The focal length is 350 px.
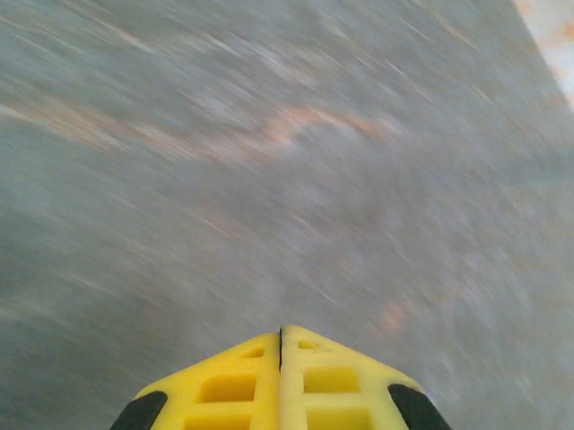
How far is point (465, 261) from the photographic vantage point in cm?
24.4

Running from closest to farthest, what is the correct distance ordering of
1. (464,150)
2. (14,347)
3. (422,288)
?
1. (14,347)
2. (422,288)
3. (464,150)

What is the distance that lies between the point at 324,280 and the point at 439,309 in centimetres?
10.5

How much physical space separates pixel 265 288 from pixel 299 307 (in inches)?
0.74

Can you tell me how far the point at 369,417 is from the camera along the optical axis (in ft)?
0.189

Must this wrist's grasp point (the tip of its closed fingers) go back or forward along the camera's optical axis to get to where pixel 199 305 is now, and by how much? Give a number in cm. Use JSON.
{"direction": "forward", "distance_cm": 2.2}

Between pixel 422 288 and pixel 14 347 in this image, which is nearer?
pixel 14 347

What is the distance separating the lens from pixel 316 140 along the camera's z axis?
157mm

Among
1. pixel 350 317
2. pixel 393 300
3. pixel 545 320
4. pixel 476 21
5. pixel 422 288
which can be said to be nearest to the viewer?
pixel 350 317

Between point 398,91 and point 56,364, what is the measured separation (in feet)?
0.668

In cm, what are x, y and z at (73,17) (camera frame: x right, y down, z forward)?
(-5.9, -5.6, 9.8)

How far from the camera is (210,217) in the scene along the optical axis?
121 millimetres

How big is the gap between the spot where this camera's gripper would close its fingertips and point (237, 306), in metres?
0.036

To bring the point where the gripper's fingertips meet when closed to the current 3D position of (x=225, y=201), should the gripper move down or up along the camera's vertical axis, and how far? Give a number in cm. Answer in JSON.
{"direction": "up", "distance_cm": 4.0}

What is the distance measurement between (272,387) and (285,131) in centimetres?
10.6

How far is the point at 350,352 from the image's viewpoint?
2.97 inches

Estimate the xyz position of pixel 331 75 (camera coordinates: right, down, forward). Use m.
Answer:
(0.023, -0.067, 0.168)

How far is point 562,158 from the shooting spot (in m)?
0.449

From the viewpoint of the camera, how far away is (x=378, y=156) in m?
0.187

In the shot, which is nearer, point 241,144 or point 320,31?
point 241,144

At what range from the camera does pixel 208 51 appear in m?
0.125

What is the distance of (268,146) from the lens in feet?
0.459

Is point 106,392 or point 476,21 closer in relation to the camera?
point 106,392

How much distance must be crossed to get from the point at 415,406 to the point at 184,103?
0.107 metres

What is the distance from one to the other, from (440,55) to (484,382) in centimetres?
23.5

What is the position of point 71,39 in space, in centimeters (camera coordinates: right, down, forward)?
(-5.9, -4.9, 9.7)

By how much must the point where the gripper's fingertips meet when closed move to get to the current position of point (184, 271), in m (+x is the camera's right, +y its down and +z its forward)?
(-0.033, -0.017, 0.020)
